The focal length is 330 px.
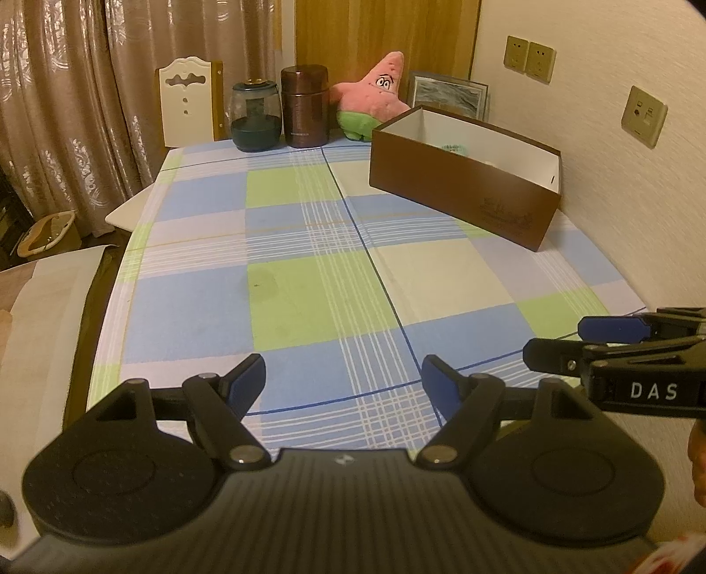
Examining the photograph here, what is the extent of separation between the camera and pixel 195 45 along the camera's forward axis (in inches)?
45.19

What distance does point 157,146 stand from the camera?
1.393 m

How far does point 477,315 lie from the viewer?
1.323 ft

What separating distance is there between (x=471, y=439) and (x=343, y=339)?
0.315 metres

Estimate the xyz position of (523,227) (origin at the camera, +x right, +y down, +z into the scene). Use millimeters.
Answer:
(299, -88, 484)

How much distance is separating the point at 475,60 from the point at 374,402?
0.934m

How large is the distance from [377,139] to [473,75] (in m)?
0.524

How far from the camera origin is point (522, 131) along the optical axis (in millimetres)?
665

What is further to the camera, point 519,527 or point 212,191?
point 212,191

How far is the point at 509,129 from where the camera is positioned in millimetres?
706

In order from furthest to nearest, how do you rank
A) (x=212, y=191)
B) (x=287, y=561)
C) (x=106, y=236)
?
1. (x=106, y=236)
2. (x=212, y=191)
3. (x=287, y=561)

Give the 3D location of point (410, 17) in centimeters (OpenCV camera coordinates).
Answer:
(16.9, -66.8, 62.9)

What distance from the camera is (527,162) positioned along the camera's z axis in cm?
61.5

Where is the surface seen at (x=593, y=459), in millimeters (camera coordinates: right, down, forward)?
(53, 38, 47)

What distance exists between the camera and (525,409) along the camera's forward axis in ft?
0.262

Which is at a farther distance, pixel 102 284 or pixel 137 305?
pixel 102 284

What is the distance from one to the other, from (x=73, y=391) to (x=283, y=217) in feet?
2.091

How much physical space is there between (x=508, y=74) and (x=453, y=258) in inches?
22.47

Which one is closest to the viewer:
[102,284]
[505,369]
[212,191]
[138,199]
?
[505,369]

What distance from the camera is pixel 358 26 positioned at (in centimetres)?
62.8

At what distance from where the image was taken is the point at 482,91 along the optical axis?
2.362 feet

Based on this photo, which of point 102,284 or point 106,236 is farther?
point 106,236
